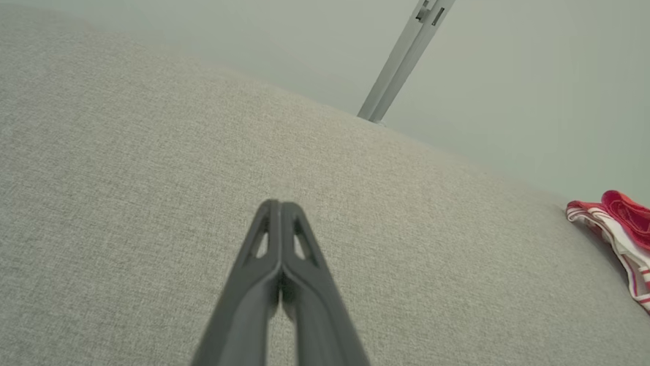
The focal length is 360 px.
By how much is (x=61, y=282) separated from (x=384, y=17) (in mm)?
696

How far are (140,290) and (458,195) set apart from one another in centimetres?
33.0

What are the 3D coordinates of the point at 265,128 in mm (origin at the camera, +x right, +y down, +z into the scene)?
(-56, -52, 336)

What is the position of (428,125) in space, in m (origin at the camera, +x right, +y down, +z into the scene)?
(0.234, -0.131, 0.865)

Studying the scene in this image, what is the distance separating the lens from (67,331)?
0.473 ft

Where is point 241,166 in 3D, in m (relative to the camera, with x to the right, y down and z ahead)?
(-0.065, -0.013, 0.275)

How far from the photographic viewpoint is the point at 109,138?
0.24 meters

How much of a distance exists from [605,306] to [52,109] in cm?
50.1

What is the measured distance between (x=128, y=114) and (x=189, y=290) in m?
0.16

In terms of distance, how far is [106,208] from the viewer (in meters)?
0.20

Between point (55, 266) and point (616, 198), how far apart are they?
0.58 m

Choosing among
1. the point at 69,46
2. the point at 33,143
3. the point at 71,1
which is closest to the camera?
the point at 33,143

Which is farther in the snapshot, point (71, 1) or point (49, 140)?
point (71, 1)

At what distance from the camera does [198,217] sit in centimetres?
21.9

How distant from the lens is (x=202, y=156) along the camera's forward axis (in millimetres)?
264

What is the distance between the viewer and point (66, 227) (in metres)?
0.18

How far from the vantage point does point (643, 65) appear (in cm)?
83.0

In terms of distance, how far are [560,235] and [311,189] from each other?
1.034ft

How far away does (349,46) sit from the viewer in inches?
28.57

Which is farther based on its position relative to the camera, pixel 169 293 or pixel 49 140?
pixel 49 140

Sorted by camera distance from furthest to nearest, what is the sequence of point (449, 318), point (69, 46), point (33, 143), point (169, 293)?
point (69, 46)
point (449, 318)
point (33, 143)
point (169, 293)

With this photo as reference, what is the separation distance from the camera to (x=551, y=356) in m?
0.27

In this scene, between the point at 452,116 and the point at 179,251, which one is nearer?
the point at 179,251
